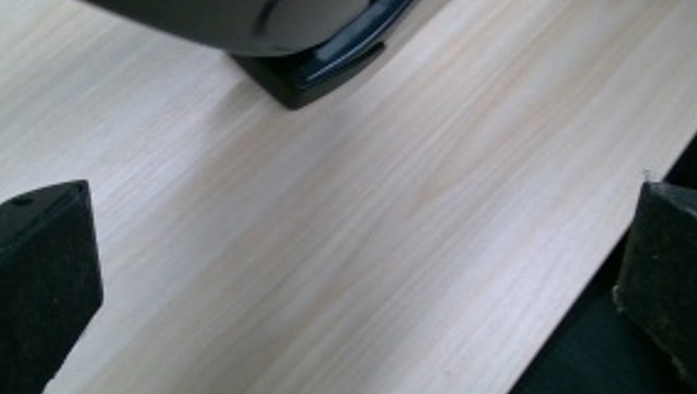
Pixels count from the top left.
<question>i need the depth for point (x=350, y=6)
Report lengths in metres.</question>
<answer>Around 0.179 metres.</answer>
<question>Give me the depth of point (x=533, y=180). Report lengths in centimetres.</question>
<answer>Around 22.1 centimetres.</answer>
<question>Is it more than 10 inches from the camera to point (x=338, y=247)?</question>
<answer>No.</answer>
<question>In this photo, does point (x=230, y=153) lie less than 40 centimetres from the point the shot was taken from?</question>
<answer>Yes.</answer>
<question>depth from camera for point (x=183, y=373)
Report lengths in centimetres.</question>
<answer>Around 17.4 centimetres.</answer>
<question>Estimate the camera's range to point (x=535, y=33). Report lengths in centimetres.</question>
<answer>Around 24.5 centimetres.</answer>
